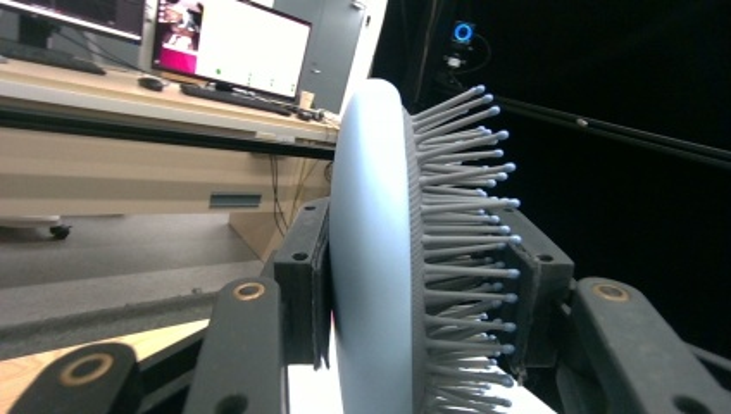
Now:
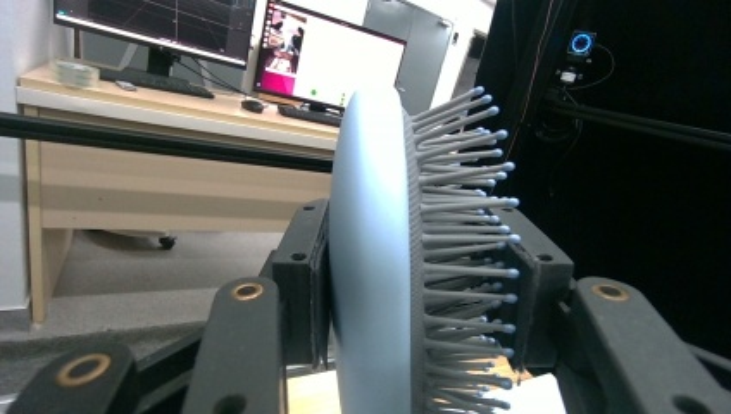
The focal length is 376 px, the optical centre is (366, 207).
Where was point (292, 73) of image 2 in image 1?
[193, 50]
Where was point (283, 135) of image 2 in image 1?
[187, 114]
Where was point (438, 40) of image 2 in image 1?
[351, 23]
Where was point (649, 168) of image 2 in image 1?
[516, 142]
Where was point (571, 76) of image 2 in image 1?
[456, 62]
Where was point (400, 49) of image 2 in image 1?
[306, 31]
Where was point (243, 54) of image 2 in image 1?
[137, 28]
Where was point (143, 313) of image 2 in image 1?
[36, 306]
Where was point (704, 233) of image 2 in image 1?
[554, 194]
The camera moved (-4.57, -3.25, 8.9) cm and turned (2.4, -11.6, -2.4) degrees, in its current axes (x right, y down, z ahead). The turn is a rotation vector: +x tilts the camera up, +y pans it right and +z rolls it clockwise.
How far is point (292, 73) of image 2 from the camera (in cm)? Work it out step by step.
In image 1: (193, 50)
Lens distortion: small
Corrected for the turn = (193, 50) rotated by (-2.4, 11.6, 2.4) degrees = (286, 73)
Parallax in x = 286 − 292 = -6 px, too small to triangulate
Depth by eye ≈ 153.0 cm
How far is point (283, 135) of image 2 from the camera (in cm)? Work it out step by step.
In image 1: (187, 114)
Lens distortion: small
Corrected for the turn = (187, 114) rotated by (-2.4, 11.6, 2.4) degrees = (278, 131)
Parallax in x = 278 − 283 = -5 px, too small to triangulate
Depth by eye ≈ 122.4 cm
